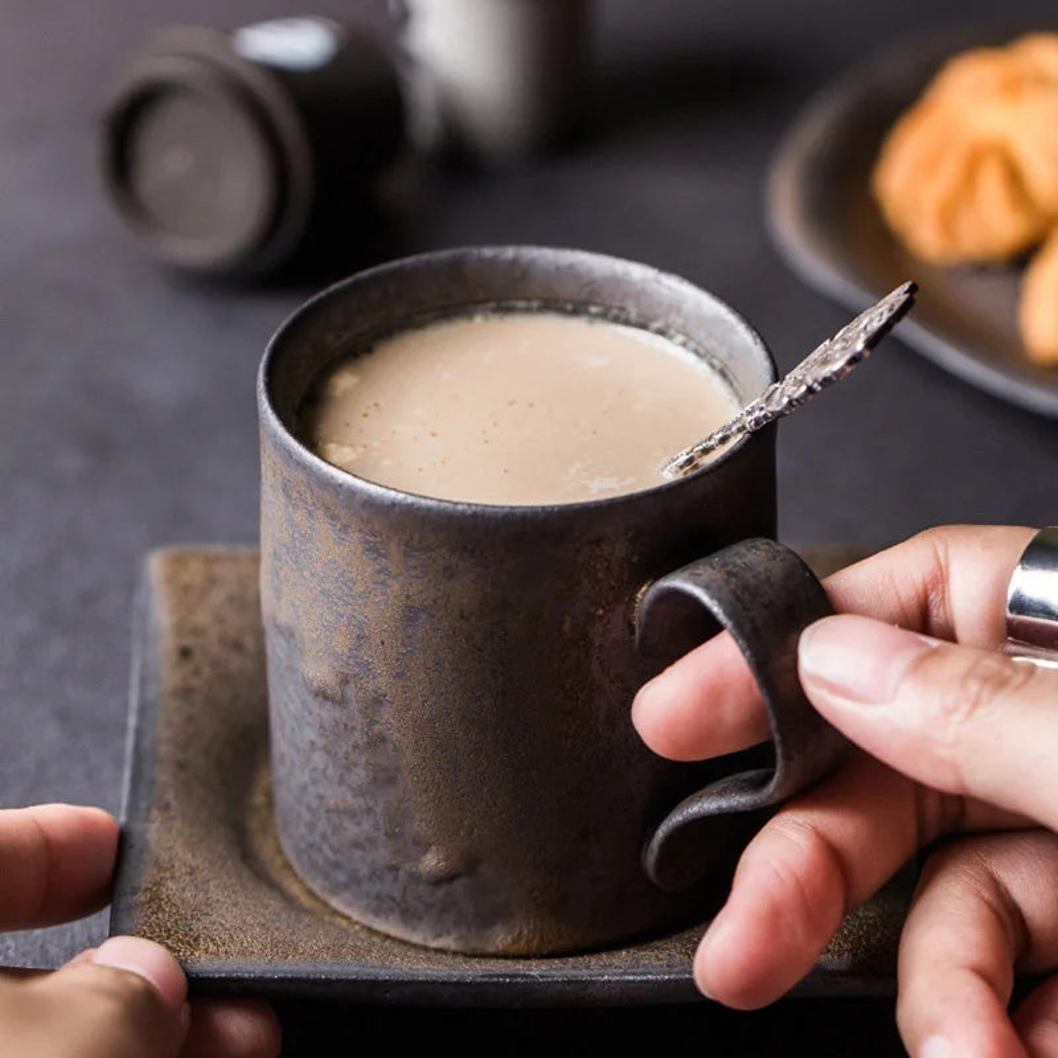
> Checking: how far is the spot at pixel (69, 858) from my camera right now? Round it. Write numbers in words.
thirty-nine centimetres
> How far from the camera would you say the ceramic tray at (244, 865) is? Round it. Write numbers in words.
forty centimetres
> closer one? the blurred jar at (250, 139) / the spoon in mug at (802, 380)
the spoon in mug
